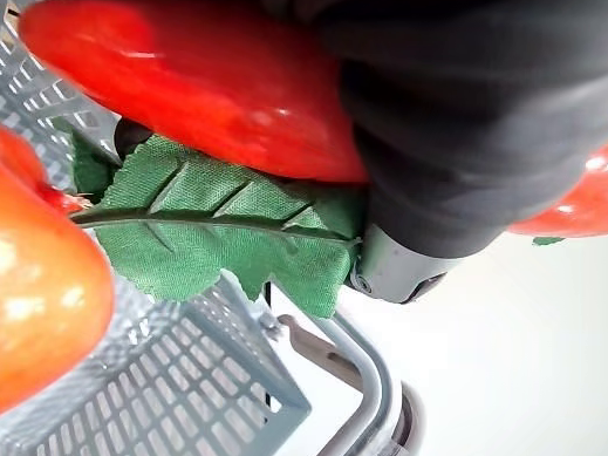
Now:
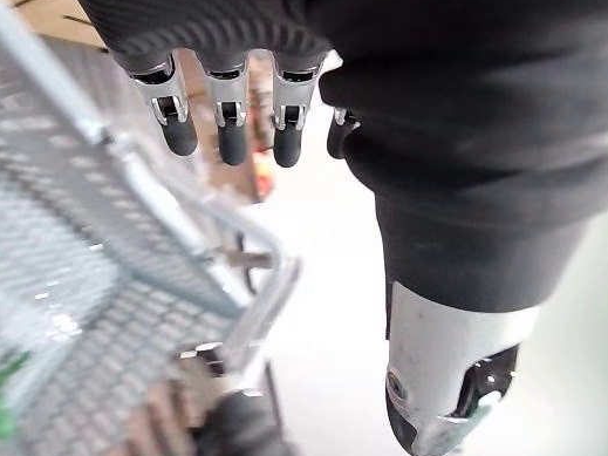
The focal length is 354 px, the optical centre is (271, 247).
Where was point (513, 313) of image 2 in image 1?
on the gripper
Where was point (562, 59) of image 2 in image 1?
on the gripper
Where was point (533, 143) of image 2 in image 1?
on the gripper
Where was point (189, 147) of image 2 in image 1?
moved
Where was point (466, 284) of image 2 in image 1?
on the gripper
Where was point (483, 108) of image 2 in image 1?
on the gripper
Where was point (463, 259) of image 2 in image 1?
on the gripper
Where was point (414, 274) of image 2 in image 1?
on the gripper
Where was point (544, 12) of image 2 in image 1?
on the gripper
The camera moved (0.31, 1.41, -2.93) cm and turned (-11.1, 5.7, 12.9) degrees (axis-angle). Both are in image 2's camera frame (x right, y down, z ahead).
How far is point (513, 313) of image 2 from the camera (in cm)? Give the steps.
Same point in image 1: it moves with the camera, so can't triangulate
Depth ≈ 6.8 cm
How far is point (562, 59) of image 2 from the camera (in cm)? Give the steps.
Same point in image 1: it moves with the camera, so can't triangulate
Depth ≈ 3.7 cm
